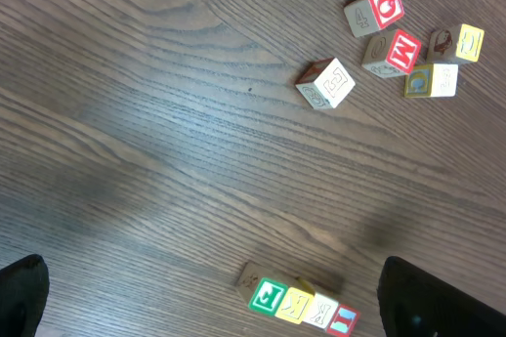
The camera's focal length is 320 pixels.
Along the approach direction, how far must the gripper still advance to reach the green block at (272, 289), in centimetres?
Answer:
About 12.5 cm.
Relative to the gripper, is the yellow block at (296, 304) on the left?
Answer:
No.
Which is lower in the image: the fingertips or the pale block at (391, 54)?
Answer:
The fingertips.
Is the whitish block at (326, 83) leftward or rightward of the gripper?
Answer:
Right.
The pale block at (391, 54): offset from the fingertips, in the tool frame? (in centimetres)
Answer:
15.8 cm right, 3.6 cm up, 21.6 cm forward.
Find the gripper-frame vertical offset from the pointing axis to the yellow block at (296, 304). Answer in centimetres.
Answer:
16.5 cm down.
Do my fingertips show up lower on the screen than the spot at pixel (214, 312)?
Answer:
No.
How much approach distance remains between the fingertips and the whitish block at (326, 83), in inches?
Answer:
About 7.5 in.
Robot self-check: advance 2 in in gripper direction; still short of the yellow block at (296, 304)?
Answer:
Yes.
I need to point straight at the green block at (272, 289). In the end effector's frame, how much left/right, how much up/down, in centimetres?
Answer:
5.4 cm right, 14.5 cm down.
